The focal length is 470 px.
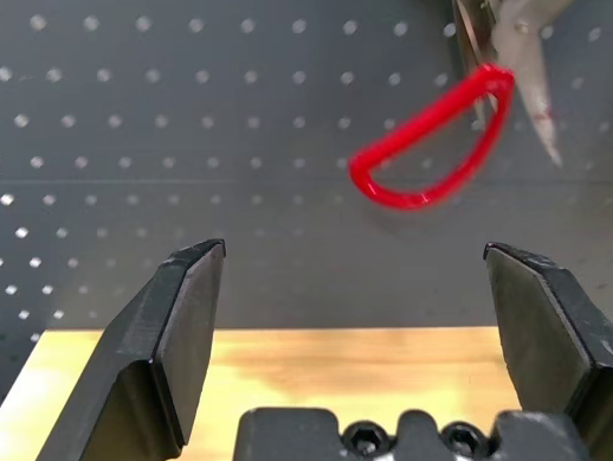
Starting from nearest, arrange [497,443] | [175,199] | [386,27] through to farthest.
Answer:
1. [497,443]
2. [386,27]
3. [175,199]

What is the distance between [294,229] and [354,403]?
0.382ft

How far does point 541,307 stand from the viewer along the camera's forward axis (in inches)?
3.67

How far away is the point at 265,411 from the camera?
0.06 m

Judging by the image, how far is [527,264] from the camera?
0.10 m

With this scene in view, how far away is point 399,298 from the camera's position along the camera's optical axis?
322mm

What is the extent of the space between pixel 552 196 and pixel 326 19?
0.17 metres

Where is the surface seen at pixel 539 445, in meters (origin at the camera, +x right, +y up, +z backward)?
(0.031, -0.029, -0.060)

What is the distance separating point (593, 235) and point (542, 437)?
0.28 m

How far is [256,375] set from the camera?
12.17 inches

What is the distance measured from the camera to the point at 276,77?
0.759 ft

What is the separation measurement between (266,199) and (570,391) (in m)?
0.21

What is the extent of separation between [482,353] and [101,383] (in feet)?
0.99

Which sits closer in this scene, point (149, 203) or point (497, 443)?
point (497, 443)

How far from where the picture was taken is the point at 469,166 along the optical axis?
0.26 metres

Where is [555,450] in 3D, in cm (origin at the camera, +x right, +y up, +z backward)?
(3.3, -2.9, -6.0)

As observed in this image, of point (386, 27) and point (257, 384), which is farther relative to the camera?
point (257, 384)

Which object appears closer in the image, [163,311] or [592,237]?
[163,311]

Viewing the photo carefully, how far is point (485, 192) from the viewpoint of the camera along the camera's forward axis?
0.27 metres

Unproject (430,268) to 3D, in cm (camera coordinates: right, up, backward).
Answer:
(8.2, -2.5, -30.6)

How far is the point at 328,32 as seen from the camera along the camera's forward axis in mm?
219

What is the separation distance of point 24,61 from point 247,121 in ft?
0.35

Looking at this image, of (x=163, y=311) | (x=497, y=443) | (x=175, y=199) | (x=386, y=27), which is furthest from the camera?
(x=175, y=199)
